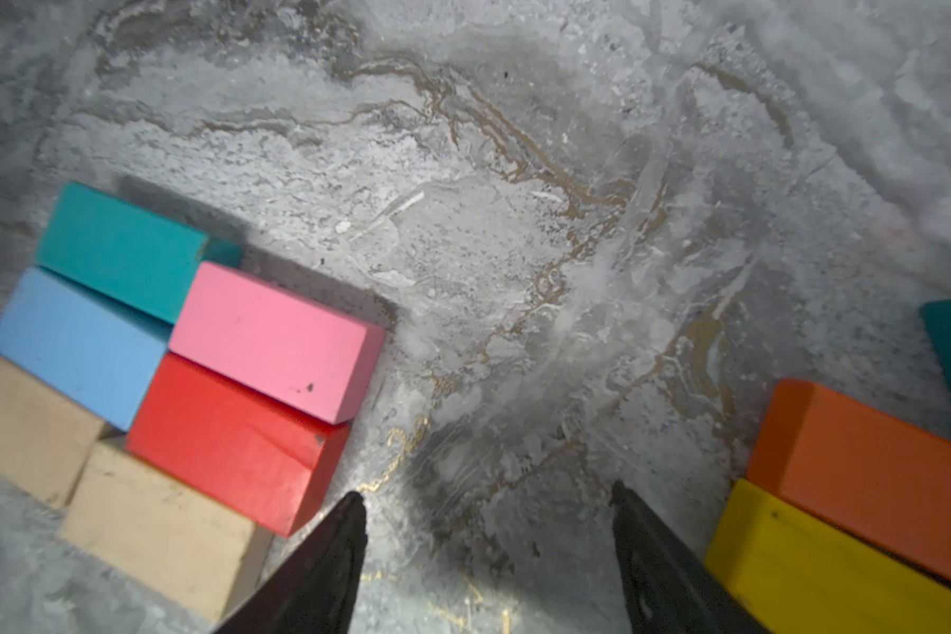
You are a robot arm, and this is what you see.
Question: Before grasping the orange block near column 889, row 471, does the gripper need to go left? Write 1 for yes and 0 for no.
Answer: 0

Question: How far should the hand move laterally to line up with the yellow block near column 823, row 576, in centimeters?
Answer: 8.2 centimeters to the right

